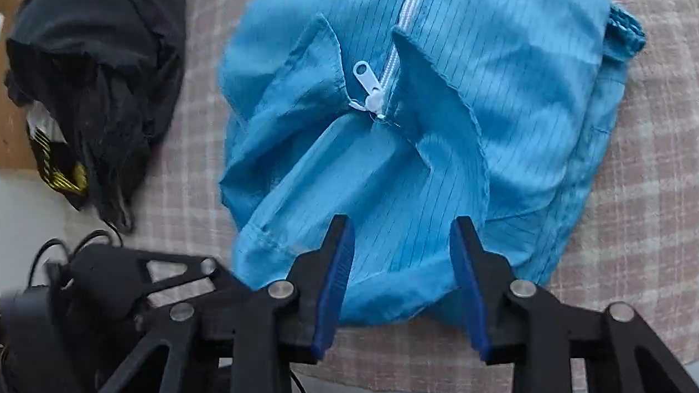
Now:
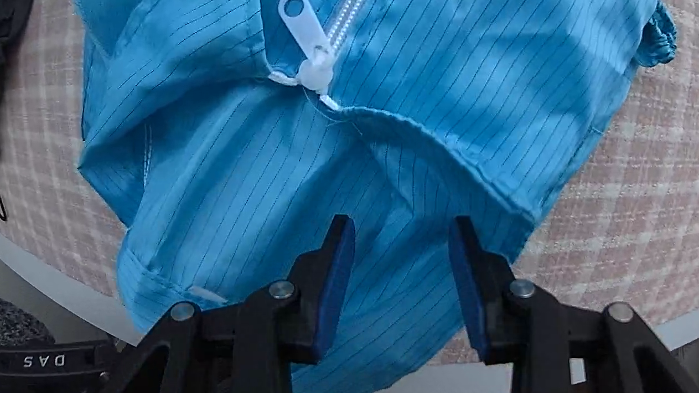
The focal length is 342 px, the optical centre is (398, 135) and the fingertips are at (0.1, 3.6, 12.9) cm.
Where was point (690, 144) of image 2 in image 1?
out of view
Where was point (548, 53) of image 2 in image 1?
[524, 62]
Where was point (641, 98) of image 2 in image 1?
[649, 100]
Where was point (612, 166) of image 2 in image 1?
[642, 166]
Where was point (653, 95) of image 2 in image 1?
[660, 93]
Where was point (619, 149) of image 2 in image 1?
[642, 149]
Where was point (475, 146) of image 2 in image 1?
[492, 141]
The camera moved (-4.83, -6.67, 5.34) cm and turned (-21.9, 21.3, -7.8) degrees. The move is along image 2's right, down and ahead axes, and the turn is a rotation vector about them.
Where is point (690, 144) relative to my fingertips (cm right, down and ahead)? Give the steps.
Same point in image 1: out of view, so can't triangulate
Estimated depth: about 18.8 cm
Right of the camera: about 22.2 cm
Down from the camera: about 0.7 cm
Offset = (right, down, depth) - fingertips = (22.2, 0.7, 18.8) - (0.1, 3.6, 12.9) = (22.1, -2.9, 5.9) cm
Would closing now pinch that exact spot? no
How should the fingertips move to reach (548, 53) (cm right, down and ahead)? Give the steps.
Same point in image 1: (524, 62)
Lens distortion: significant, but it mostly cancels in the depth
Corrected for the turn = (524, 62) rotated by (21.9, -21.3, 7.8) degrees = (418, -72)
Parallax in x = 418 - 548 = -130 px
Pixels from centre = 418 - 398 = 20 px
Depth = (focal length * move right - pixels from centre * move ahead) / parallax = (342 * (-4.83) - 20 * 5.34) / (-130) = (-1651.86 - 106.8) / (-130) = -1758.66 / (-130) = 13.5 cm
Right of the camera: about 6.5 cm
Down from the camera: about -3.5 cm
Offset = (right, down, depth) - fingertips = (6.5, -3.5, 13.5) - (0.1, 3.6, 12.9) = (6.4, -7.1, 0.6) cm
Would closing now pinch that exact spot? no
